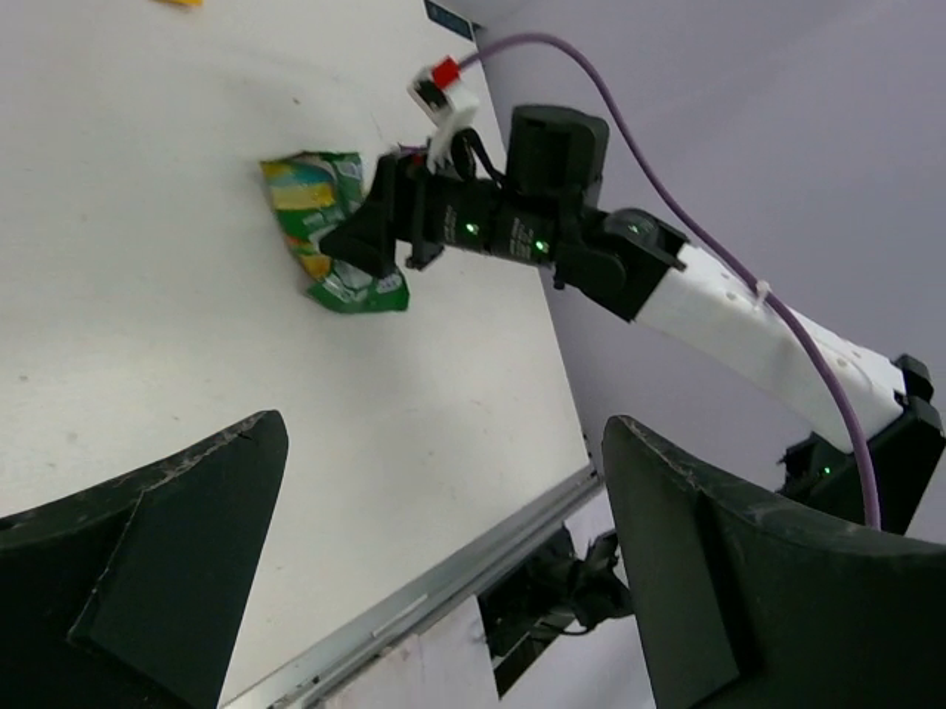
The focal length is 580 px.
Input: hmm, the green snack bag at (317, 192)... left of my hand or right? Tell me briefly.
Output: Left for the green snack bag at (317, 192).
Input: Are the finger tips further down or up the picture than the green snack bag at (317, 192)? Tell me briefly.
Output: The finger tips are further down in the picture.
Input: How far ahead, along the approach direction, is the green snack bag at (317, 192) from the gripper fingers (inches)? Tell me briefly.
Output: 14.1 in in the pointing direction.
